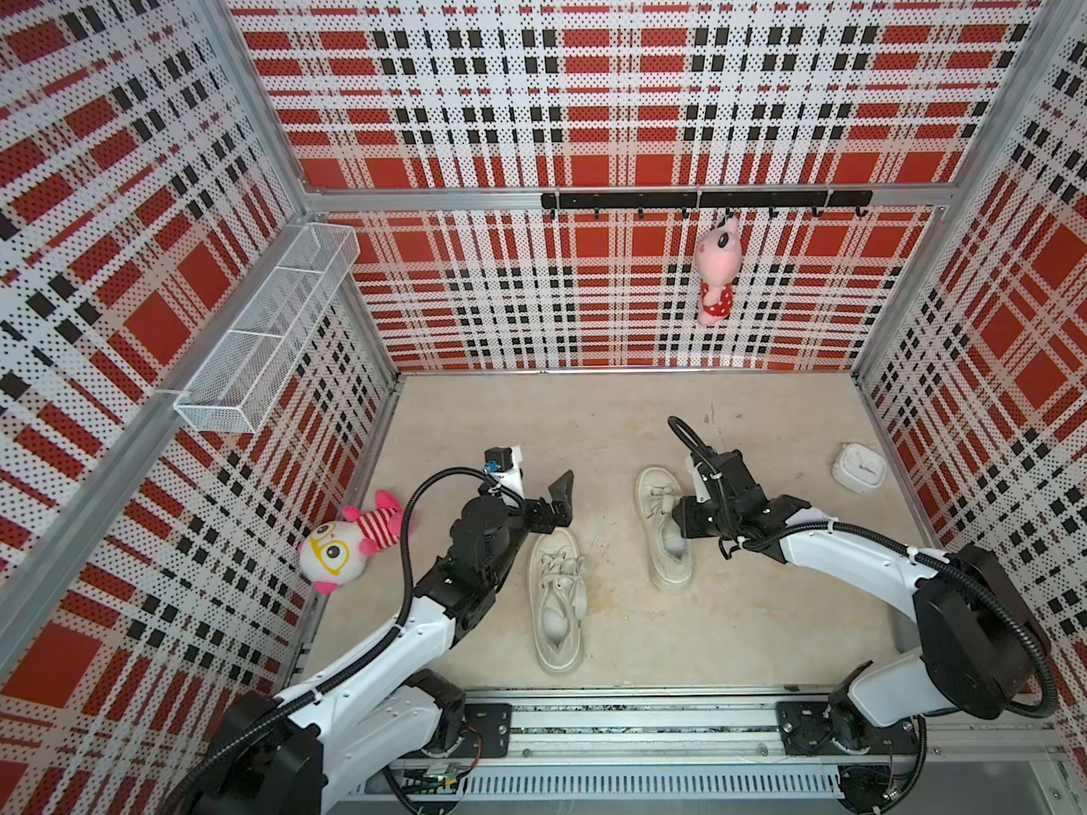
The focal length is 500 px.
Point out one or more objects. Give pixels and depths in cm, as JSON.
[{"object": "pink hanging plush toy", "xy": [718, 257], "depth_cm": 92.7}, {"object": "white wire mesh basket", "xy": [234, 391], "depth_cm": 69.6}]
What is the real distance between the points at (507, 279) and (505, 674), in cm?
77.3
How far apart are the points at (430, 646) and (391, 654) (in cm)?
4.9
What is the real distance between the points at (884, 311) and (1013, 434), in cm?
42.3
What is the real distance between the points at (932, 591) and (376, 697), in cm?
53.5
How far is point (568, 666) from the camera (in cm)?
77.4
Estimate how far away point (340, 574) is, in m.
0.849
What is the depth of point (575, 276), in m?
1.083
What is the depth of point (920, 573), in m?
0.475
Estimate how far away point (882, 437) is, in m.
1.172
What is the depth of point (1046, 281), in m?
0.753
